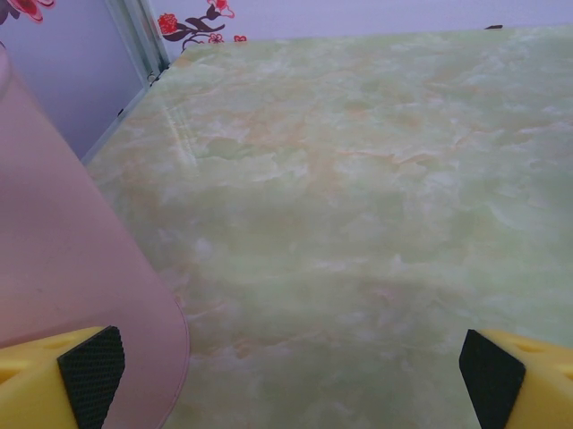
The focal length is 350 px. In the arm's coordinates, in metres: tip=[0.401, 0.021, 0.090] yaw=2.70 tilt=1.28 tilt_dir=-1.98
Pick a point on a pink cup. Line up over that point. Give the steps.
Pink cup: pixel (62, 269)
Spot straight below the gripper: (310, 407)
Gap right in the image ~ -0.061 m
Gap up in the image ~ 0.009 m
Image right, in the arm's axes = (cos(yaw), sin(yaw)) = (cos(2.70), sin(2.70)) = (-0.904, 0.427)
Image up, in the arm's axes = (-sin(yaw), cos(yaw)) = (-0.427, -0.904)
Move = gap right * image right + gap up * image up = -0.061 * (-0.904, 0.427) + 0.009 * (-0.427, -0.904) = (0.051, -0.034) m
Goal = tip + move = (0.401, 0.021) + (0.051, -0.034) = (0.452, -0.013) m
Length of the move = sqrt(0.051**2 + (-0.034)**2) = 0.061 m
Lined up before the move (within 0.02 m)? 0.061 >= 0.02, so no
